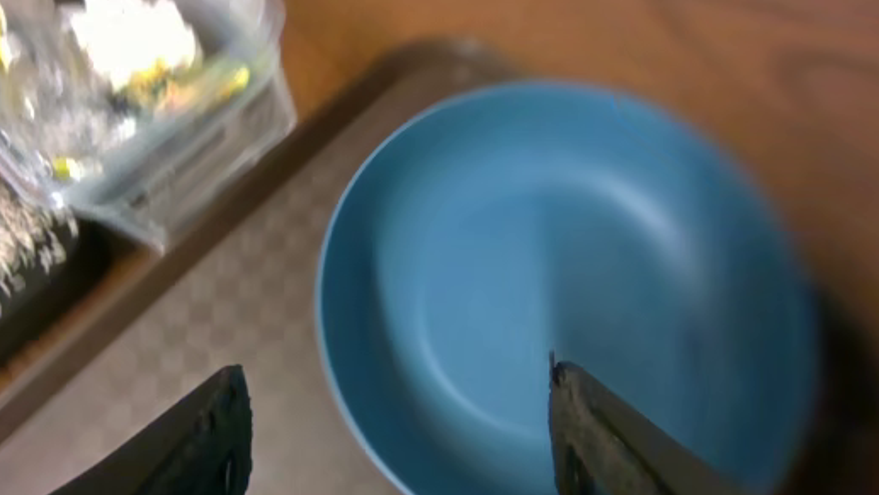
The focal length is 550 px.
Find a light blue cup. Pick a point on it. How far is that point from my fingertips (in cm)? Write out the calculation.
Where the fingertips would meet: pixel (386, 411), depth ≈ 9.5 cm
Light blue cup: pixel (550, 227), depth ≈ 28.6 cm
Forward = object depth - fingertip depth = 28.6 - 9.5 = 19.1 cm
Right of the fingertips ≈ 8.4 cm
Down from the fingertips ≈ -2.5 cm
Distance = √(forward² + right² + down²) = √(19.1² + 8.4² + (-2.5)²) = 21.0 cm
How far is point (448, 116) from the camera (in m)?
0.269
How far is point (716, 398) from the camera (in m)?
0.231
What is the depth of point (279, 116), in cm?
29.4
